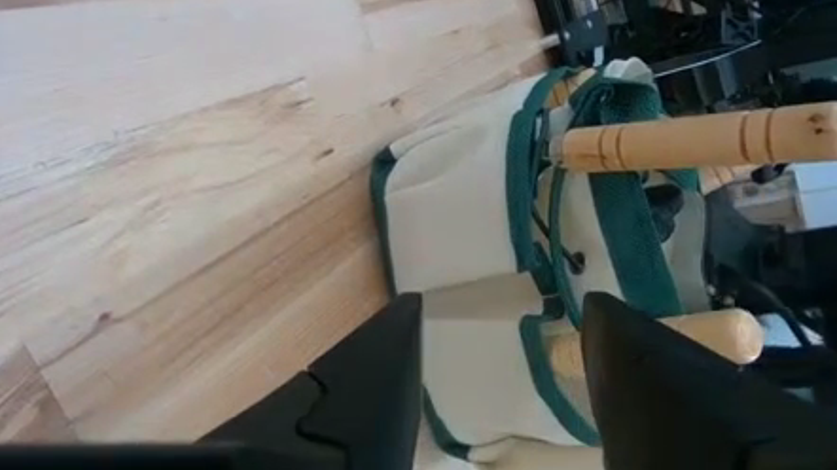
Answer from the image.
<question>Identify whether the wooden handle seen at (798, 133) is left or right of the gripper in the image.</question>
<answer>The answer is right.</answer>
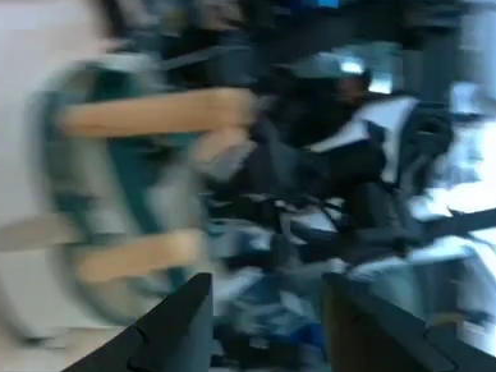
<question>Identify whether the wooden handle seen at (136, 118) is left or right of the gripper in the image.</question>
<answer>The answer is left.</answer>
